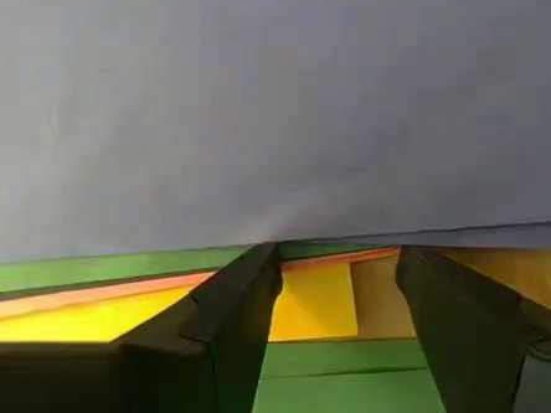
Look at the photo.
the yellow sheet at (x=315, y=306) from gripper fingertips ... 0.5 inches
